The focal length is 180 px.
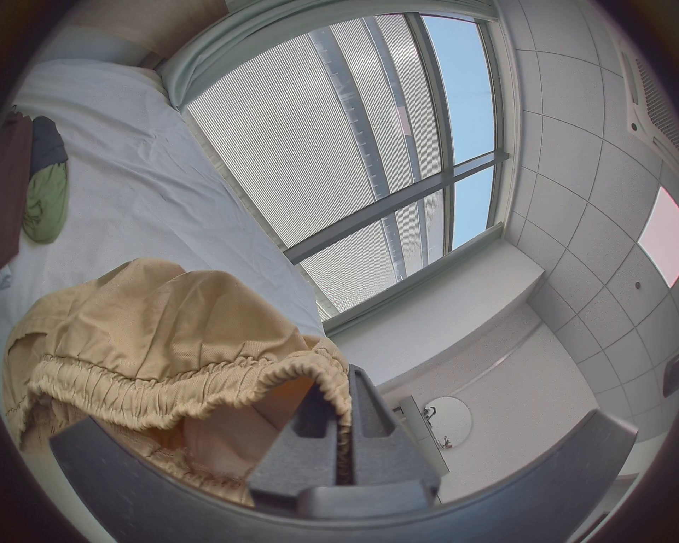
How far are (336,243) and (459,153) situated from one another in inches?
59.98

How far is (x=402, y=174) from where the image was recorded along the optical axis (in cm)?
140.3

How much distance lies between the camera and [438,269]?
78.74 inches

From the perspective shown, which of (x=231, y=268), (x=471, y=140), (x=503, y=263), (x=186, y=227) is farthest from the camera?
(x=503, y=263)

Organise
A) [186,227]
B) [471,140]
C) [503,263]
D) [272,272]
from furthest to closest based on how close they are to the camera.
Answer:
[503,263] > [471,140] > [272,272] > [186,227]

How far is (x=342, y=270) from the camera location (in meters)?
1.738

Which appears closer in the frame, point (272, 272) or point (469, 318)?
point (272, 272)

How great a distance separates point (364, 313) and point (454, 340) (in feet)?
3.327

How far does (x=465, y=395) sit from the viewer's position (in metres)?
1.728

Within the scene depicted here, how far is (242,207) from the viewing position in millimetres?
975

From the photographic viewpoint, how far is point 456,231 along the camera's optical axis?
2004 millimetres

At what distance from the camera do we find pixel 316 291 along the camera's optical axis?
179.6cm

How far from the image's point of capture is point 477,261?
2.030 m

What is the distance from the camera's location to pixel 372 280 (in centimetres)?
196.2

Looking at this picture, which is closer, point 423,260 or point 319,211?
point 319,211

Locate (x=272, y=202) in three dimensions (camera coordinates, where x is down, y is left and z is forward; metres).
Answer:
(-0.494, 0.480, 1.218)

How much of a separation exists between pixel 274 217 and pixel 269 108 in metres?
0.744

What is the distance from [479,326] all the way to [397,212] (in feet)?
4.867

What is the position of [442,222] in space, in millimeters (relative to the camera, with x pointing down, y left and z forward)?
(-548, -1144, 1821)

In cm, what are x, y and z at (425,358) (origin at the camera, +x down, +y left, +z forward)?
(87.5, -86.5, 163.5)

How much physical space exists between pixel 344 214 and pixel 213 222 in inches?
41.86

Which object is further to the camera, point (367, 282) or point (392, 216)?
point (367, 282)

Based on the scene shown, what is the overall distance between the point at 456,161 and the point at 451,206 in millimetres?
460
